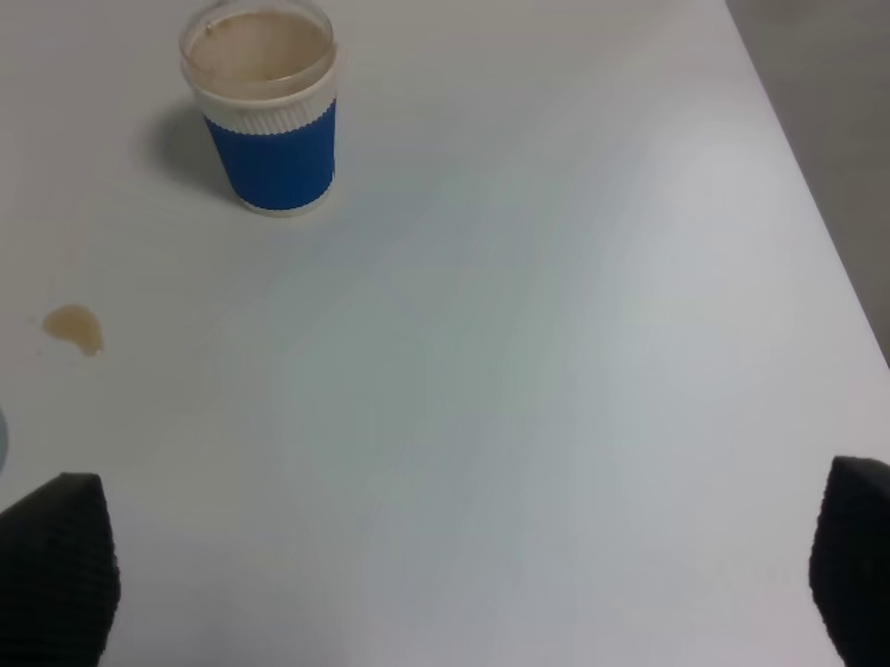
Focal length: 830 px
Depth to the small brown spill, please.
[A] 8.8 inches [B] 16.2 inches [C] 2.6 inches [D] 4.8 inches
[B]

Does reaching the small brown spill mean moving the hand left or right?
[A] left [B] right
[A]

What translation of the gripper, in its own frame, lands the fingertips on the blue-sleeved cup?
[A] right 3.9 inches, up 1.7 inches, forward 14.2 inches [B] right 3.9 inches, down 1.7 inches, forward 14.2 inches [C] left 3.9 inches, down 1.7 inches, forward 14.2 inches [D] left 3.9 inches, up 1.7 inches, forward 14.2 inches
[D]

